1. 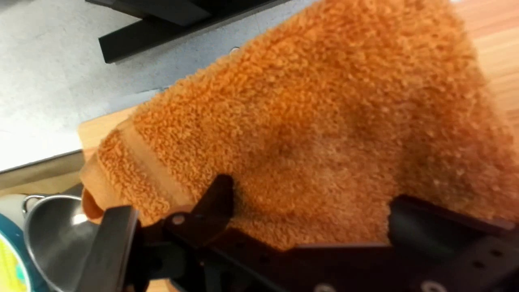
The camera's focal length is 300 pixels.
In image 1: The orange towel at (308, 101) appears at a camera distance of 4.7 in.
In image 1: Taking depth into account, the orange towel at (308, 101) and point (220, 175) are 2.1 in apart.
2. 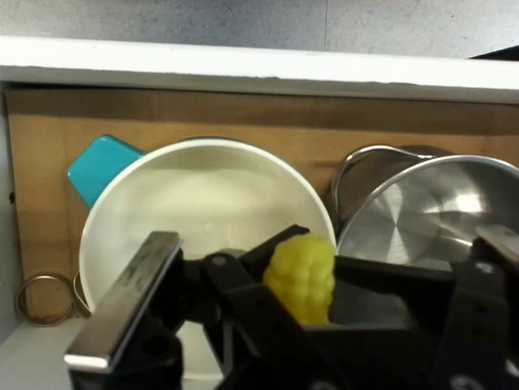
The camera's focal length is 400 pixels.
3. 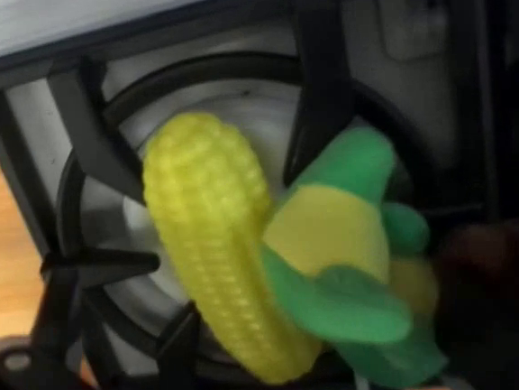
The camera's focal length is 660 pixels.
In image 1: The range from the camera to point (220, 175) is 5.4 in.
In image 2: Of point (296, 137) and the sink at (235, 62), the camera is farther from point (296, 137).
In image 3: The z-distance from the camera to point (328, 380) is 9.0 in.
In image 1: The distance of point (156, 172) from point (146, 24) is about 27.9 in.
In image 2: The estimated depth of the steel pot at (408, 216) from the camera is 10.1 in.
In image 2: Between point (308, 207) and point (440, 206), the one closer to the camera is point (308, 207).
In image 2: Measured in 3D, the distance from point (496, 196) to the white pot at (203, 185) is 6.7 in.
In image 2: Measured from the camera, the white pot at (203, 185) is 9.6 in away.
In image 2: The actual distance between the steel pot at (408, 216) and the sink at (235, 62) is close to 6.1 in.
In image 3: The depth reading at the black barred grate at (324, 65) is 6.7 in.
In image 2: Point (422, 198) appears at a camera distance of 10.1 in.
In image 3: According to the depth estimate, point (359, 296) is 5.7 in from the camera.
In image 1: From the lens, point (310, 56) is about 4.6 in away.
